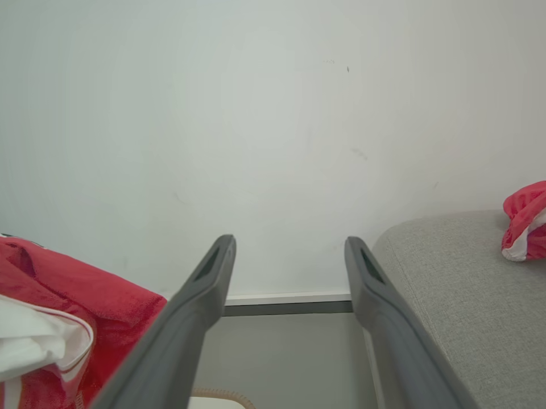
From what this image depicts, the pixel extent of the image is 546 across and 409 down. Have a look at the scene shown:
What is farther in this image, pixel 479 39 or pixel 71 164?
pixel 71 164

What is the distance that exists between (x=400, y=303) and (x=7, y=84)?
0.887 metres

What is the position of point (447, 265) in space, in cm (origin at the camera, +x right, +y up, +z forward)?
(22.7, -7.9, 33.5)

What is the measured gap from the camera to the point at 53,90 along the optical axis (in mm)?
627

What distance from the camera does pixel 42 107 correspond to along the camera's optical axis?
2.115 feet

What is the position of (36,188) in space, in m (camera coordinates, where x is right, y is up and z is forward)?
(-0.599, 0.039, 0.728)

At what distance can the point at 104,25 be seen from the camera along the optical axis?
1.854 feet

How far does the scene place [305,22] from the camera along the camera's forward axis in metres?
0.514

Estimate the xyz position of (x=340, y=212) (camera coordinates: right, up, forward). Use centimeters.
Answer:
(15.8, -1.8, 63.7)

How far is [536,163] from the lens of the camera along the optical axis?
1.749 feet

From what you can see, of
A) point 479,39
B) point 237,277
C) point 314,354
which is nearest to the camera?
point 479,39

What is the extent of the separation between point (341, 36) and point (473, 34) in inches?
9.26

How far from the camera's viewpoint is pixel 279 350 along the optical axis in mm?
662

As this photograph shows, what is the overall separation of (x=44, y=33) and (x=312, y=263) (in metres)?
0.757

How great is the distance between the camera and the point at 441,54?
496mm

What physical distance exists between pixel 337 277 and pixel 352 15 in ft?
1.861

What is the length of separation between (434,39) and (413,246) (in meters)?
0.381

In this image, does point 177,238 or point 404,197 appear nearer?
point 404,197

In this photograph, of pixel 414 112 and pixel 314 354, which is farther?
pixel 314 354

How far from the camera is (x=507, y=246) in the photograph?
297mm

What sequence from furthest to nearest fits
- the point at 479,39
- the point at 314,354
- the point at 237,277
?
the point at 237,277 → the point at 314,354 → the point at 479,39

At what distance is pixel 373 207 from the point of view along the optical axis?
24.47 inches

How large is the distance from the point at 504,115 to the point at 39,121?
3.260 ft
